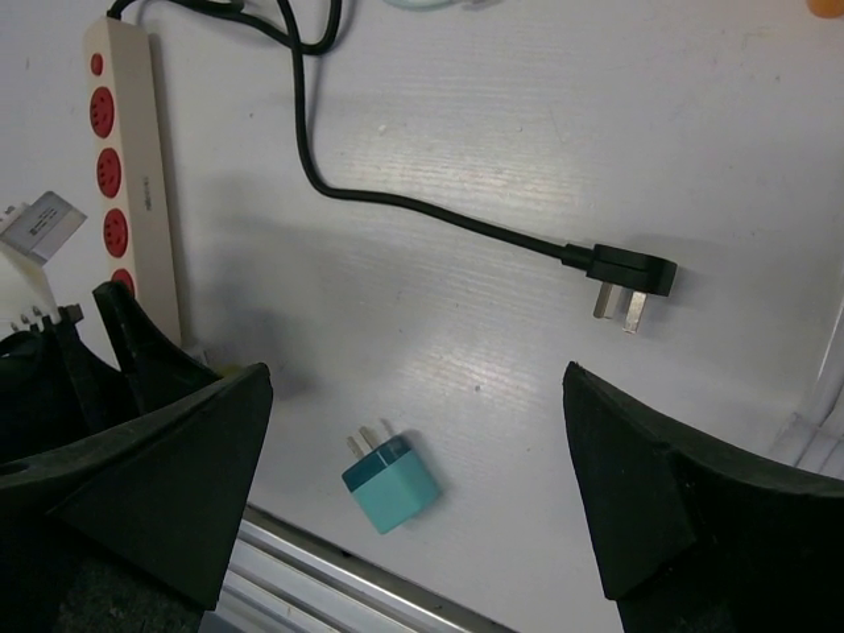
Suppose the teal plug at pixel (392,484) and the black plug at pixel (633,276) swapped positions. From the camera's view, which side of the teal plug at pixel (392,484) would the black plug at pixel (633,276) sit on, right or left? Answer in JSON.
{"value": "left"}
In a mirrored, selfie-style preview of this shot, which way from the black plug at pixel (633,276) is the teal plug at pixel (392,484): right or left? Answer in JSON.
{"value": "right"}
